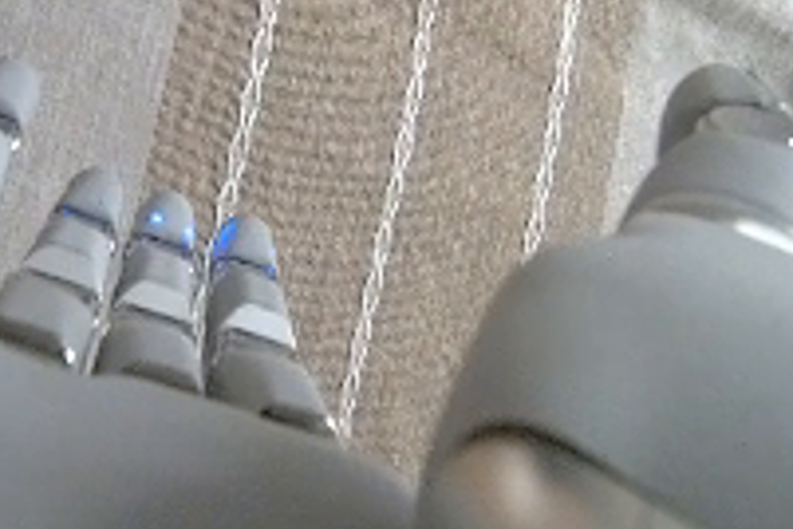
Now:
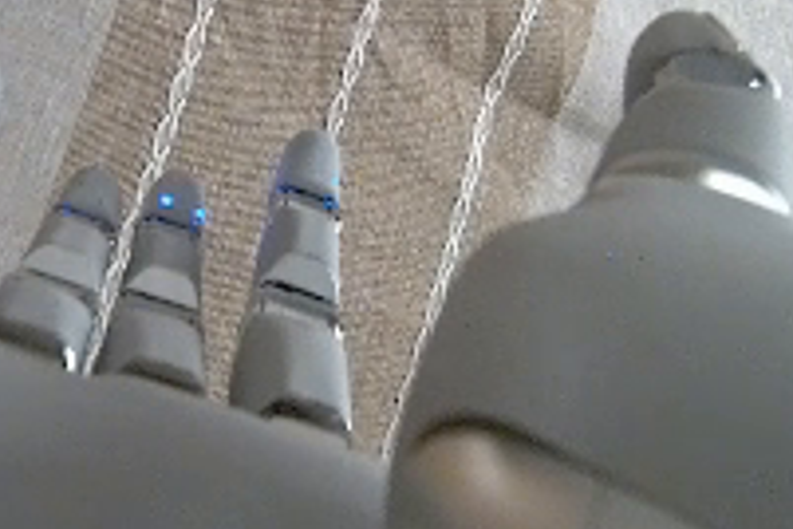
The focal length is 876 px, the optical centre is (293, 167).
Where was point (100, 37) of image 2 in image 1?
out of view
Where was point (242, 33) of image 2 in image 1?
out of view
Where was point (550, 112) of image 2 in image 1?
out of view
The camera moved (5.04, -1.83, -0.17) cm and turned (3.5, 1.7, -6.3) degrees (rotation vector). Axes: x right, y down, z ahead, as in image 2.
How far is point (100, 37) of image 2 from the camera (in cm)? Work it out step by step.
In image 1: out of view, so can't triangulate
Estimated depth ~ 54.5 cm
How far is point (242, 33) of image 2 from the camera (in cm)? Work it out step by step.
In image 1: out of view, so can't triangulate
Estimated depth ~ 57.6 cm
